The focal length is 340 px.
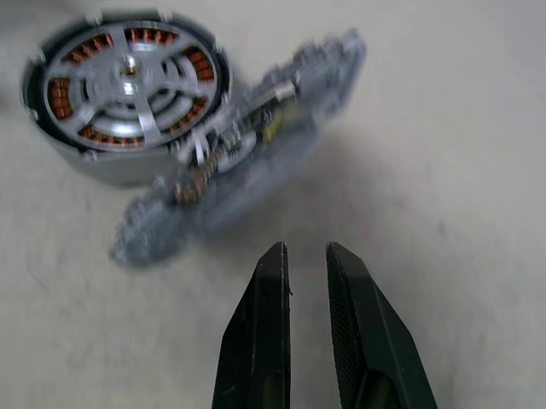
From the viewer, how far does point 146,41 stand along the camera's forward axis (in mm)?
167

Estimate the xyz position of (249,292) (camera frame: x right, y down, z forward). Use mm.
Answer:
(-5, 21, 78)

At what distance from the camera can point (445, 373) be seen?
13.6cm

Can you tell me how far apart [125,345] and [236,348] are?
9.3 centimetres

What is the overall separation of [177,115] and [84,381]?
0.115 metres

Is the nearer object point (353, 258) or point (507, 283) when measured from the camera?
point (353, 258)

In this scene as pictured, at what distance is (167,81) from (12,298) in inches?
4.62

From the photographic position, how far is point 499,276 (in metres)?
0.159

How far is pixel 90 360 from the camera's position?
13.3 centimetres

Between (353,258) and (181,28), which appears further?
(181,28)

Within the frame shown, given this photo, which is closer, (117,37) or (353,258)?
(353,258)

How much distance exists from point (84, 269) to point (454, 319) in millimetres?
166

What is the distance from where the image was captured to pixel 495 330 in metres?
0.146

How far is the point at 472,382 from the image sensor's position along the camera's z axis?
13.5 centimetres

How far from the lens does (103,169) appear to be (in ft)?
0.488

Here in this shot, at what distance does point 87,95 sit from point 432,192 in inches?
6.99

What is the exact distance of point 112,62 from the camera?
6.31 inches

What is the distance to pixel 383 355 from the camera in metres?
0.061

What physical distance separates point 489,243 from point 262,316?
14.9cm

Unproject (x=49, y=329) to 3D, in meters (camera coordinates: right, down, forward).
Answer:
(-0.091, 0.052, 0.137)

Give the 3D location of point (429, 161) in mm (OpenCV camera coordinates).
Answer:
(89, -23, 187)
